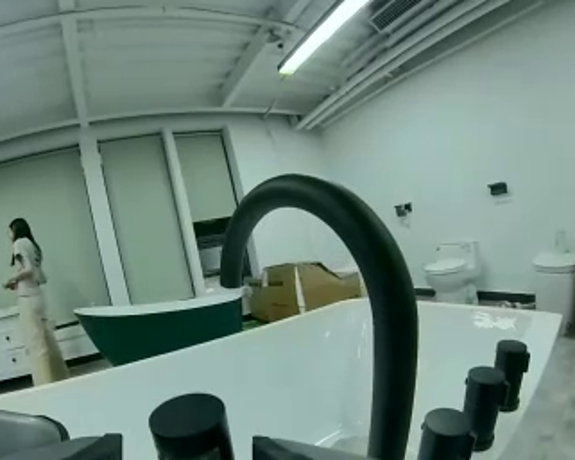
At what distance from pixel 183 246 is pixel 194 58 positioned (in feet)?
6.857

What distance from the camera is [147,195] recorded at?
2.978m

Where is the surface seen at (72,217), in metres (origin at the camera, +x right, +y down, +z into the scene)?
(-2.340, -0.276, 2.437)

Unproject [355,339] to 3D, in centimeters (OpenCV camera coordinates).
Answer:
(27.9, 40.2, 103.1)

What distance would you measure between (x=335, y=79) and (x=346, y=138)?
80.0cm

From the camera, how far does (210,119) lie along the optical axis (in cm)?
351.2

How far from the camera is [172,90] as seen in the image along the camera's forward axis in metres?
2.957

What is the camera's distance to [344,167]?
418.1 centimetres

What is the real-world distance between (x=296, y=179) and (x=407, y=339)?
0.114 meters

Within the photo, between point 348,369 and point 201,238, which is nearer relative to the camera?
point 348,369

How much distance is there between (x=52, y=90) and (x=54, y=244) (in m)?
1.681

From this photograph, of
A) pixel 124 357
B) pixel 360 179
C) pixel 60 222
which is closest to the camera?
pixel 124 357

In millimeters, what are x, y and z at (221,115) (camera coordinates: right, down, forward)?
(-795, -1563, 3608)

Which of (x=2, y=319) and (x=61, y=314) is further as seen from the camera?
(x=61, y=314)

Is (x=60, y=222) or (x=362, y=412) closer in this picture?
(x=362, y=412)

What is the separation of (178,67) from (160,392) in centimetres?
309.6

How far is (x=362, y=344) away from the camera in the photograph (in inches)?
39.61

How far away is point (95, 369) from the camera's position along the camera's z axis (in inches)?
75.26

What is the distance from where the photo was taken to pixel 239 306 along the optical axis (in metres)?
1.955

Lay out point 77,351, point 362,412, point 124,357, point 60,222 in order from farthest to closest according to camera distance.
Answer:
point 60,222
point 77,351
point 124,357
point 362,412

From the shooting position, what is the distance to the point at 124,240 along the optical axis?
2.727 metres

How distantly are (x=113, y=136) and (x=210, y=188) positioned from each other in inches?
54.02

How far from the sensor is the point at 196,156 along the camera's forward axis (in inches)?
136.98
